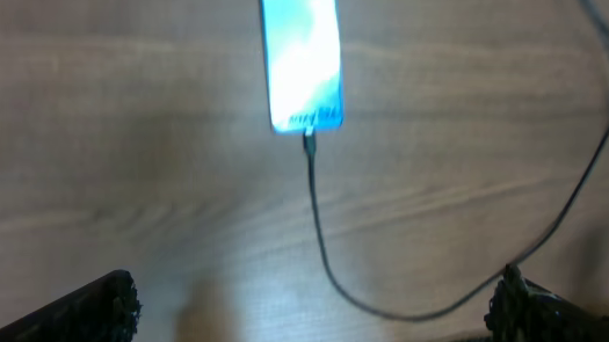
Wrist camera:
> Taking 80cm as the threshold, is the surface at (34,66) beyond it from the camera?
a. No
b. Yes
a. No
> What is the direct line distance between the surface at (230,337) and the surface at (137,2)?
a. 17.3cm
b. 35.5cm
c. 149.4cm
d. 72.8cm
b. 35.5cm
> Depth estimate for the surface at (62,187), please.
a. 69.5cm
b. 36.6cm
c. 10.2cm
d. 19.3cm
b. 36.6cm
